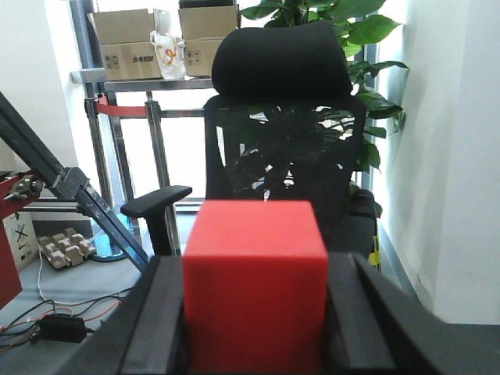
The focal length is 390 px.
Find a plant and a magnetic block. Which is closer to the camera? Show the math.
Plant: pixel (373, 30), depth ≈ 161.1 cm
Magnetic block: pixel (254, 281), depth ≈ 7.9 cm
Comparison: 7.9 < 161.1
Answer: magnetic block
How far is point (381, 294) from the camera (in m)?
0.08
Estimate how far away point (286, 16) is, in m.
1.58
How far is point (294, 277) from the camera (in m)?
0.08
